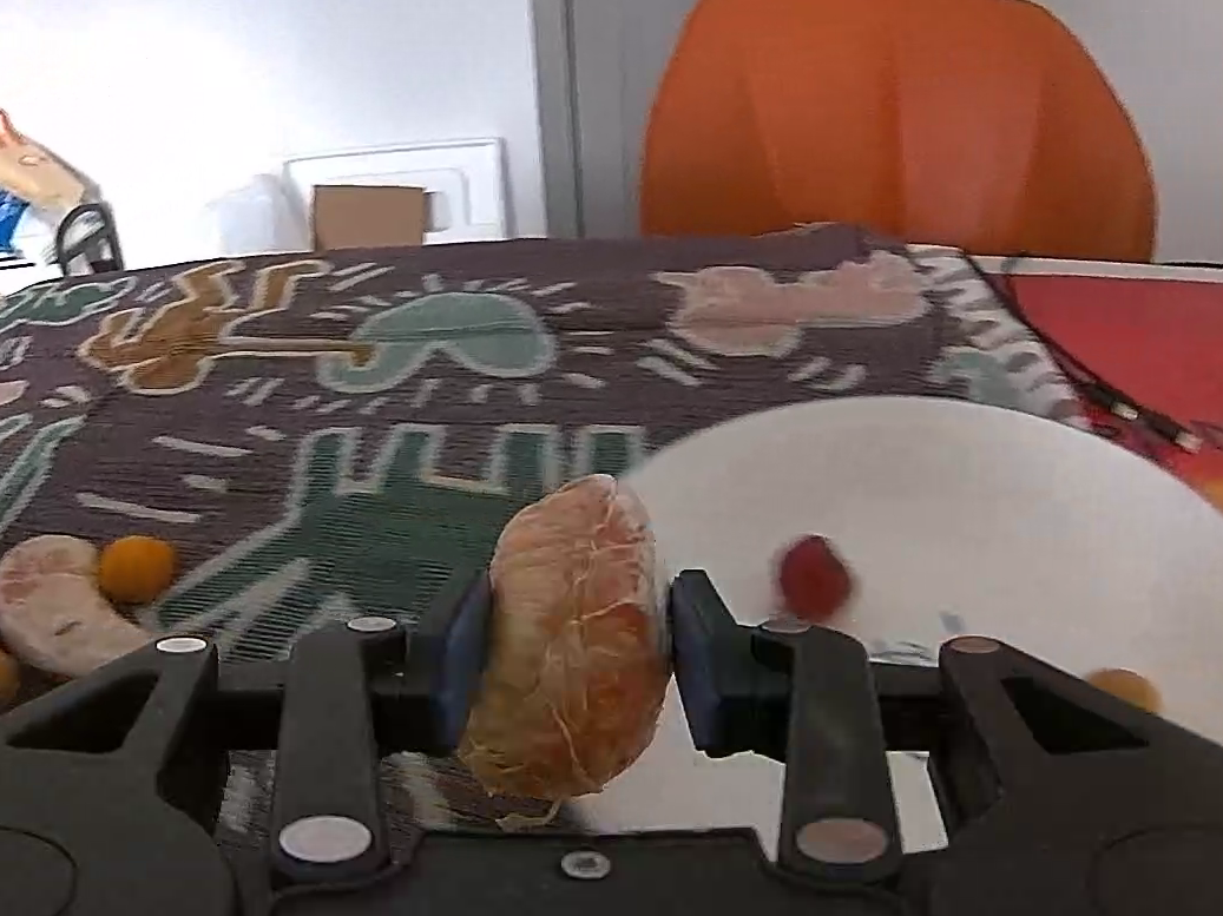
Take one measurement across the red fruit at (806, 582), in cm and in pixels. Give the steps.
Physical size ≈ 2.1 cm
Edges: (776, 592), (848, 569)
Size in pixels = √((848 − 776)² + (592 − 569)²) = 76 px
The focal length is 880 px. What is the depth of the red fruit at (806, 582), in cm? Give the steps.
Distance from the camera = focal length × physical size / size in pixels = 880 × 2.1 / 76 = 24.3 cm
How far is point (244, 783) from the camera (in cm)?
19.0
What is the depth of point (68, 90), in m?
1.682
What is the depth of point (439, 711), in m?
0.091
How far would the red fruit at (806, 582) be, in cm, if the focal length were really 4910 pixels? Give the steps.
Distance from the camera = focal length × physical size / size in pixels = 4910 × 2.1 / 76 = 135.7 cm
